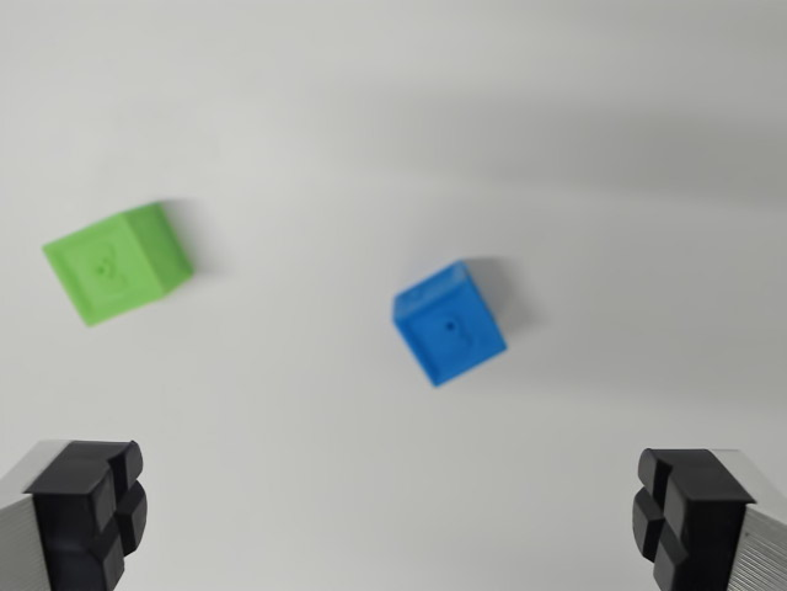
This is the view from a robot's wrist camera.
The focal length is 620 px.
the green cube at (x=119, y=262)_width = 2.1 in.
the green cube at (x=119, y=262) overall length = 3.0 in.
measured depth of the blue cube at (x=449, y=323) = 15.2 in.
